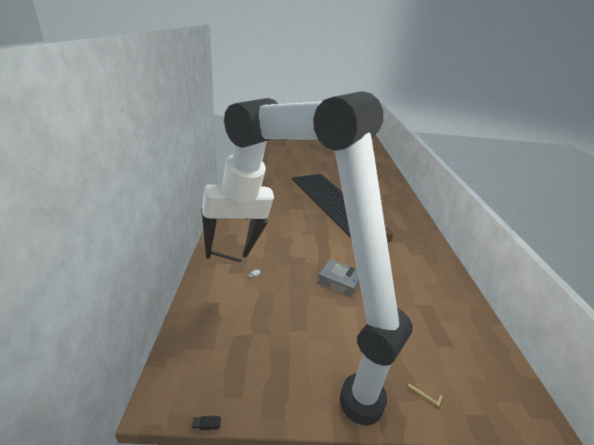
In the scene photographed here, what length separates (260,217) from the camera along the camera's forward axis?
1.869 feet

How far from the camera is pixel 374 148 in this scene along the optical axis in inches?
66.99

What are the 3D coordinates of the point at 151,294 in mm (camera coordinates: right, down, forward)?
(-543, 269, 1227)

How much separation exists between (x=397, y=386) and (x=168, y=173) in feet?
3.66

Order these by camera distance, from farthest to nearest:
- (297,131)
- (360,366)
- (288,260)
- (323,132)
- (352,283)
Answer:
(288,260) → (352,283) → (360,366) → (297,131) → (323,132)

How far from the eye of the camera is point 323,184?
4.095 ft

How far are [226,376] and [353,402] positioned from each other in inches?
8.71

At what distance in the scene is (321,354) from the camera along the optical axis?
0.64 metres

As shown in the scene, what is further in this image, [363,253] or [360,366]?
[360,366]

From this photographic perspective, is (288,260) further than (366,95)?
Yes

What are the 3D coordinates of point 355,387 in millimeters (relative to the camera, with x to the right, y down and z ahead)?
(94, 262, 523)

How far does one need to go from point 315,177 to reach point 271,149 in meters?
0.37

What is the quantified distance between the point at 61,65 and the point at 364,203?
0.69 m

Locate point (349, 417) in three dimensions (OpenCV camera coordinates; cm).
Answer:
(8.5, 31.7, 53.3)

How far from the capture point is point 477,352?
2.199 feet

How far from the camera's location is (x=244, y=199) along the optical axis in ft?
1.67

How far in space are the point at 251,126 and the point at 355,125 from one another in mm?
140

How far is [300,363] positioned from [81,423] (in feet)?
2.07

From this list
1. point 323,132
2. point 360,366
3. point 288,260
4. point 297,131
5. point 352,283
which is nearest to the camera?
point 323,132

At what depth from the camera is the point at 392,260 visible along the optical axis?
2.985 feet

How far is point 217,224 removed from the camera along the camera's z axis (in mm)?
984

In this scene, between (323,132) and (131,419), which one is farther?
(131,419)

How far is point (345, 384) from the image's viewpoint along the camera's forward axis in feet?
1.81
